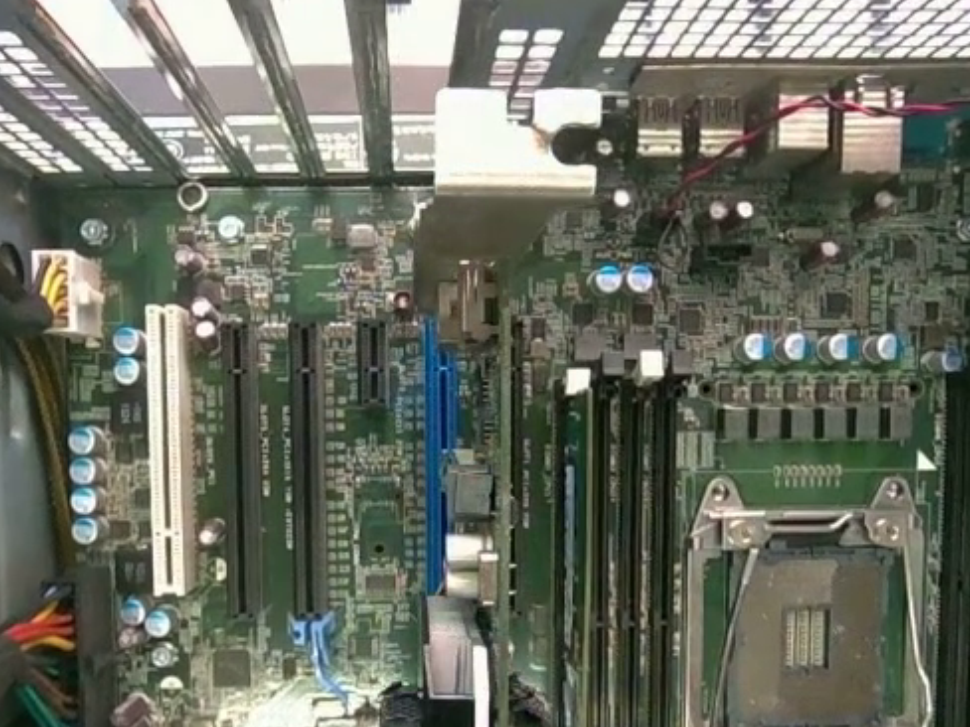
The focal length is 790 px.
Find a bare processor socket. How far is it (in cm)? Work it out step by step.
Pixel: (806, 644)
Edge pixels: (683, 639), (920, 636)
Size in pixels = √((920 - 683)² + (639 - 636)²) = 237 px
Physical size ≈ 7.4 cm
Depth = focal length · physical size / size in pixels = 790 · 7.4 / 237 = 24.7 cm
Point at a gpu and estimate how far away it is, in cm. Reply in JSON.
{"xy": [454, 686], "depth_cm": 13.3}
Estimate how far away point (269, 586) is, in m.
0.245
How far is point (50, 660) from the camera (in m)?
0.217
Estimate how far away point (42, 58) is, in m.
0.154
